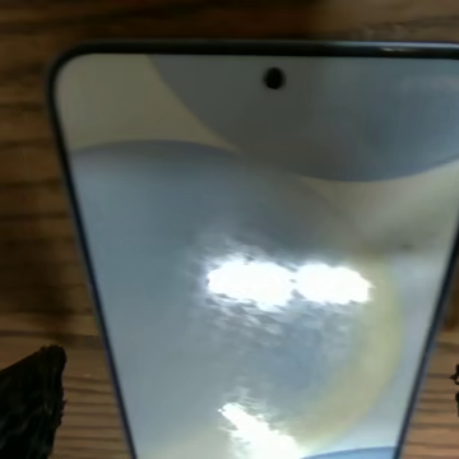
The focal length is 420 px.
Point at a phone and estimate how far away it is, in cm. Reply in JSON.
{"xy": [273, 161], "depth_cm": 8.1}
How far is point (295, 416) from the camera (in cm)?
11.8
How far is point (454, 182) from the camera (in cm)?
8.4
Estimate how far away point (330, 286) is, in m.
0.096
